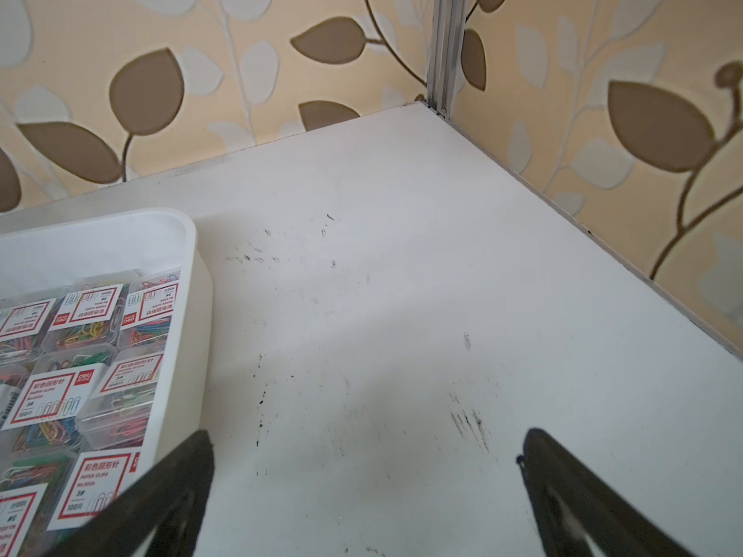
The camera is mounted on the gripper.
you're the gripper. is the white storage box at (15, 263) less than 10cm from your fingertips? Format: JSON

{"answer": false}

